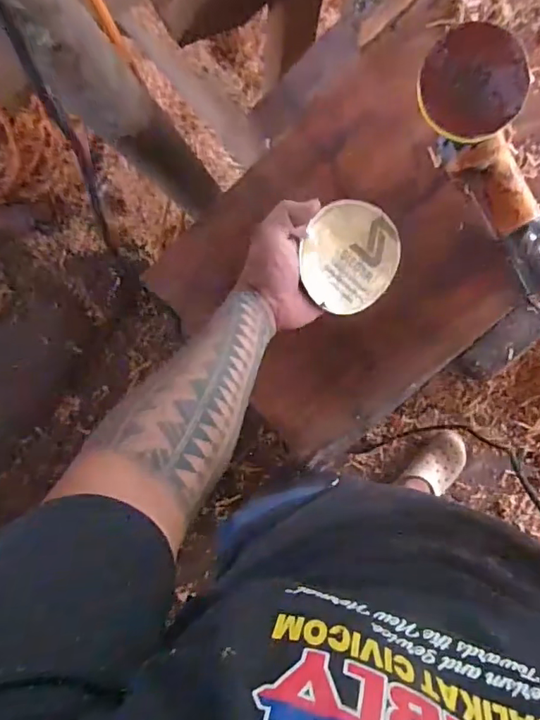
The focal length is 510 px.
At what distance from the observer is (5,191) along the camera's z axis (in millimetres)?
1346

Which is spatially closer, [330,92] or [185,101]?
[330,92]

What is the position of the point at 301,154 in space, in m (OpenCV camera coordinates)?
(0.042, -0.245, 0.641)

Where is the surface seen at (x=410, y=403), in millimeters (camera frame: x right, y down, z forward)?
(368, 116, 1284)

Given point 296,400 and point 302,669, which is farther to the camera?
point 296,400

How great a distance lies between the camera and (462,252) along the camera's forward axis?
2.033ft

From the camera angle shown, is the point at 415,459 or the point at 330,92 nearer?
the point at 330,92

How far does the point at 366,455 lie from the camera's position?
129.6 cm

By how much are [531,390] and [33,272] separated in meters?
1.30

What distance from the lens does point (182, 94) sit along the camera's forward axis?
1.32m

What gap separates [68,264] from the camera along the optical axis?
1395 millimetres

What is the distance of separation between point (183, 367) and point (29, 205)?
112.0cm

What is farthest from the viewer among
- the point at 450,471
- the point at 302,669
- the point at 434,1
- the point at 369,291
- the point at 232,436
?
the point at 450,471

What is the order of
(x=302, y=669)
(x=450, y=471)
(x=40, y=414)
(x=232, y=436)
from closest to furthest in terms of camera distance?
(x=302, y=669) < (x=232, y=436) < (x=450, y=471) < (x=40, y=414)

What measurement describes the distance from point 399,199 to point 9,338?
1.12m

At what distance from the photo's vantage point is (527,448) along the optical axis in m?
1.24

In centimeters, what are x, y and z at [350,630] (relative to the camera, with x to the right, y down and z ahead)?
(3.6, 12.0, 21.2)

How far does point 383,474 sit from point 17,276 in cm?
105.6

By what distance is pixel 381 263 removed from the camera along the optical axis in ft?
1.81

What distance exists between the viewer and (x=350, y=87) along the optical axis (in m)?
0.64

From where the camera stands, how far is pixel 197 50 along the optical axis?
3.744 ft

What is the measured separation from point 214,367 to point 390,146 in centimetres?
38.1

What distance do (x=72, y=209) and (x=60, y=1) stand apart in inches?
35.66
